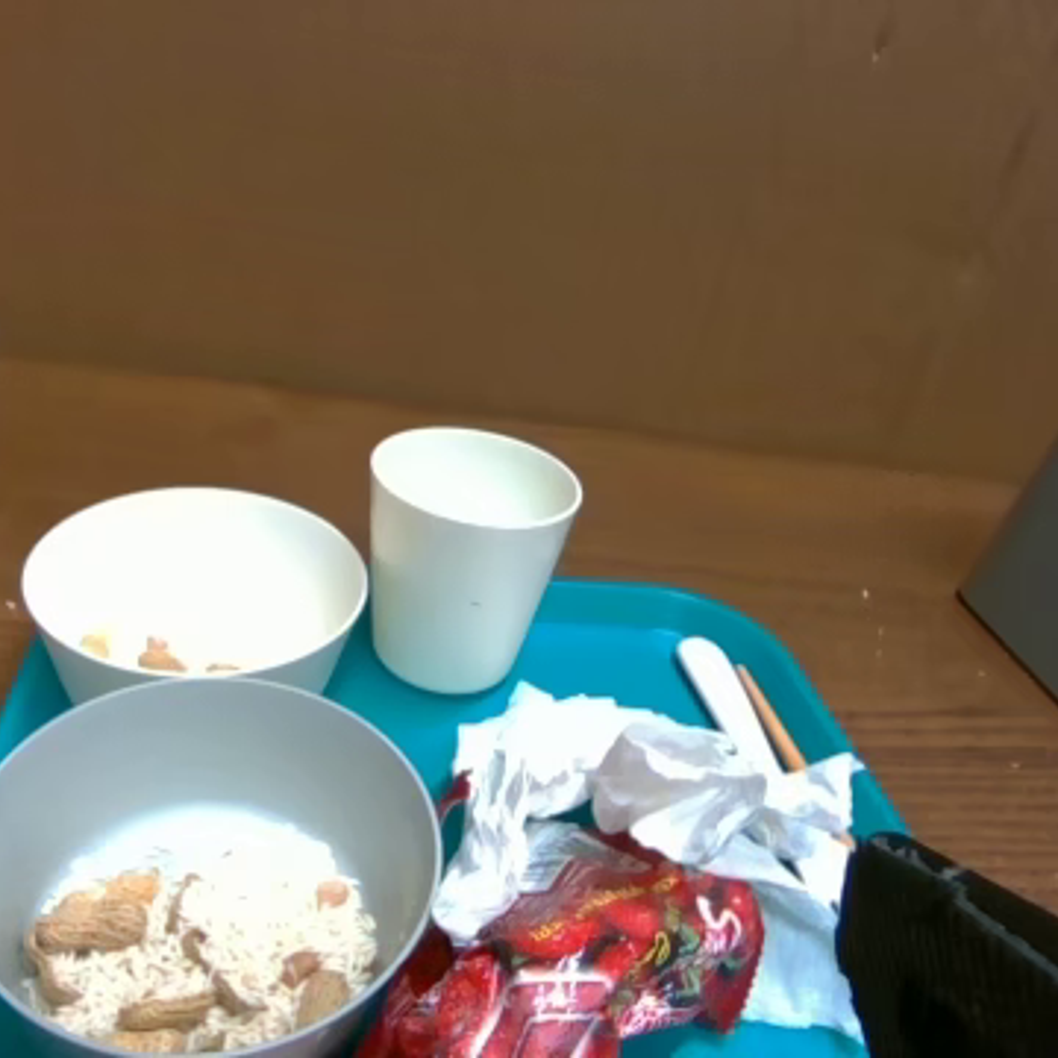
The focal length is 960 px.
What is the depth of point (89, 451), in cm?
51.1
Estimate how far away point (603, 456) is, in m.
0.587
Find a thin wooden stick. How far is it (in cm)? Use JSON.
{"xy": [762, 706], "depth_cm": 38.1}
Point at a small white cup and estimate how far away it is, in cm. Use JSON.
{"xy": [477, 495], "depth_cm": 38.1}
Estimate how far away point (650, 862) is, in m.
0.247
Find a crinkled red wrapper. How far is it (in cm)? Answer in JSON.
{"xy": [618, 953], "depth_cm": 21.2}
